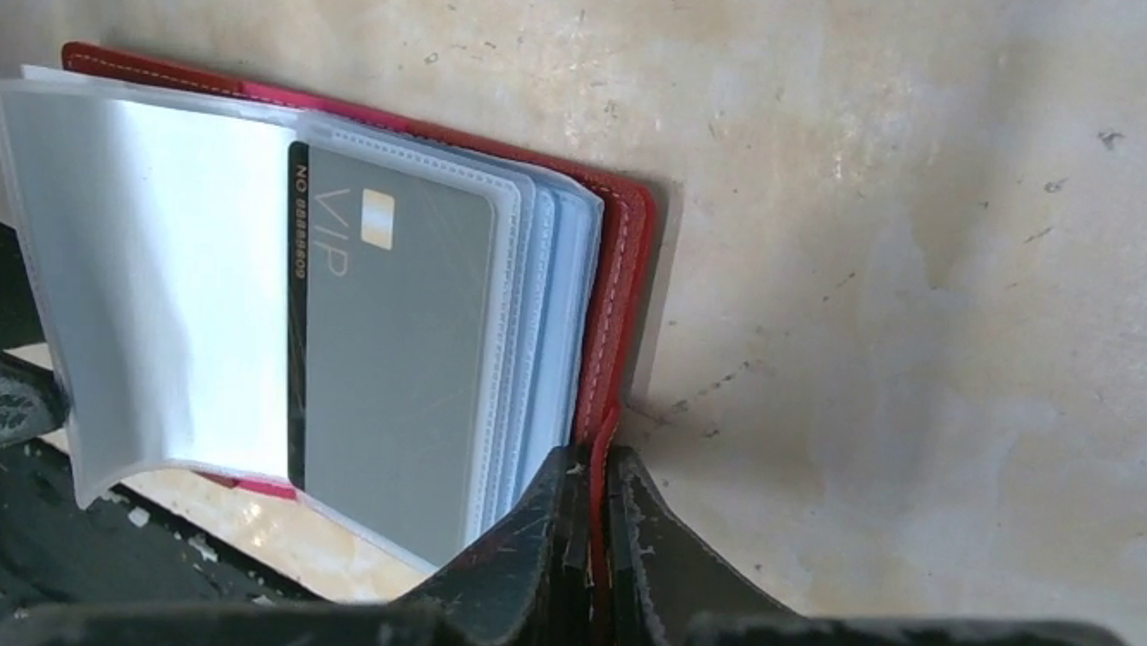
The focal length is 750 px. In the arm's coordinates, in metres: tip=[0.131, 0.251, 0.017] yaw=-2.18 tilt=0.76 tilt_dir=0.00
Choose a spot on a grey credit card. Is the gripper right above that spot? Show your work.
Grey credit card: pixel (390, 245)
Going straight down, the gripper lands at: (613, 449)
Offset right in the picture ≈ -0.042 m
Offset up in the picture ≈ 0.041 m
Picture right, in the arm's axes = (cos(yaw), sin(yaw)) = (cos(-2.18), sin(-2.18)) = (-0.572, -0.820)
Picture up, in the arm's axes = (-sin(yaw), cos(yaw)) = (0.820, -0.572)
Move = offset right × picture right + offset up × picture up = -0.042 × (-0.572, -0.820) + 0.041 × (0.820, -0.572) = (0.058, 0.011) m
New position = tip + move = (0.131, 0.251) + (0.058, 0.011) = (0.189, 0.262) m
Distance to move = √(0.058² + 0.011²) = 0.059 m
Lined up (within 0.02 m)? 0.059 ≥ 0.02, so no
